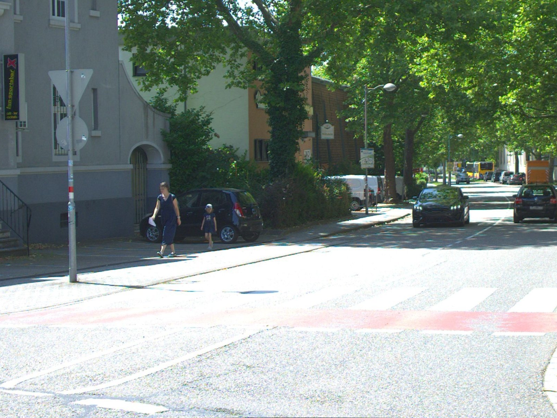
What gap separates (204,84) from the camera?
4174 centimetres

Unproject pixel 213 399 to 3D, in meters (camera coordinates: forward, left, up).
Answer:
(8.67, 0.47, -1.37)

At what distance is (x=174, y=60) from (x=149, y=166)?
4211mm

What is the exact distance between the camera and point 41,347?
11775mm

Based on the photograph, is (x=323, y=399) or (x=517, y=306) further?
(x=517, y=306)

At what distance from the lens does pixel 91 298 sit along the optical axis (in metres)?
17.3

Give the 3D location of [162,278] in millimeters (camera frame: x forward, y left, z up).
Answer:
(20538, 2004, -1181)

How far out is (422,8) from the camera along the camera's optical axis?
3456 cm

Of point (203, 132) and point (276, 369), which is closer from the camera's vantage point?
point (276, 369)

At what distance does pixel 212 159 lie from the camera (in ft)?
124

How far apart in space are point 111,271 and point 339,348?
12585 mm

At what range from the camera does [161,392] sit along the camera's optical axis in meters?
8.99

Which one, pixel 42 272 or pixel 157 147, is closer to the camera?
pixel 42 272

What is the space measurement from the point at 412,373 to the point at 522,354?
1.47m

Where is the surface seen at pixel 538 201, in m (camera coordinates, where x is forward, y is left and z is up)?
(43.16, -9.43, 0.26)

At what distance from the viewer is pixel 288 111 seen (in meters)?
40.2

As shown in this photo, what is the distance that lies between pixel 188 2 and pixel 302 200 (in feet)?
27.9

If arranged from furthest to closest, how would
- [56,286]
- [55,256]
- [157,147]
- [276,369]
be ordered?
[157,147], [55,256], [56,286], [276,369]

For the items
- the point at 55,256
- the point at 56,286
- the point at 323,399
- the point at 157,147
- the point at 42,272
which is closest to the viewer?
the point at 323,399

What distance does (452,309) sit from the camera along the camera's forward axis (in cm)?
1455

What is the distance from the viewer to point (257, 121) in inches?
1825

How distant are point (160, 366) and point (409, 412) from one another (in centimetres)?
299

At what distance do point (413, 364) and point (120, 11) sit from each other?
87.0 feet
